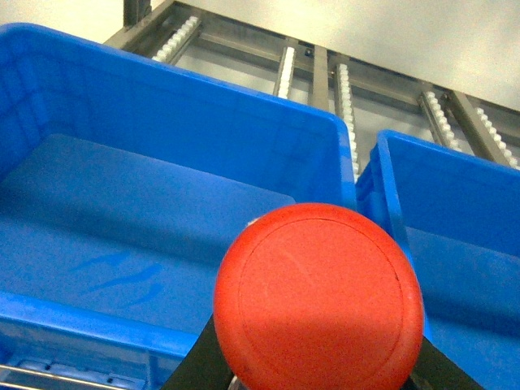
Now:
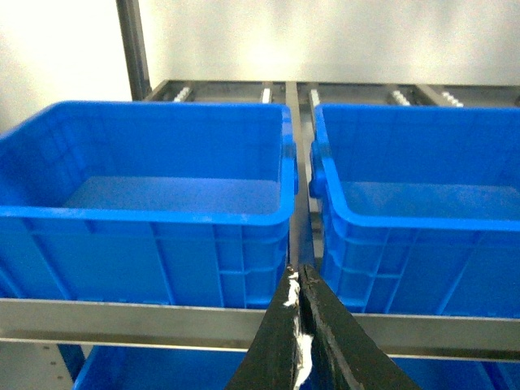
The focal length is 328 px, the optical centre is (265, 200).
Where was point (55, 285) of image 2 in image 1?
out of view
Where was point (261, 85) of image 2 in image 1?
[284, 40]
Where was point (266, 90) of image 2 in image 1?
[290, 49]
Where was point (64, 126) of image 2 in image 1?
[22, 61]
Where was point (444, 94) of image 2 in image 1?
[478, 111]
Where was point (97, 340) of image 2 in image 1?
out of view
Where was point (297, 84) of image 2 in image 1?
[327, 52]
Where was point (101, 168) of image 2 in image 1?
[70, 127]
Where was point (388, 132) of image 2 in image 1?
[448, 182]
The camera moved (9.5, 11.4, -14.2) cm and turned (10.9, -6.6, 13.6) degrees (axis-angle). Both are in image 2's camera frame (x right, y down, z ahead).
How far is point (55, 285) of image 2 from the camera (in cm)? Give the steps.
Same point in image 1: out of view, so can't triangulate
Estimated depth ~ 40.7 cm
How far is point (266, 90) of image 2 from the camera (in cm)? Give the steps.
Same point in image 1: (290, 49)
Lens distortion: small
Corrected for the turn = (290, 49) rotated by (-10.9, 6.6, -13.6) degrees = (298, 112)
Parallax in x = 298 - 266 = 32 px
Pixels from centre = 298 - 265 = 33 px
Depth = (focal length * move right - pixels from centre * move ahead) / parallax = (328 * 9.5 - 33 * (-14.2)) / 32 = (3116 - (-468.6)) / 32 = 3584.6 / 32 = 112.0 cm
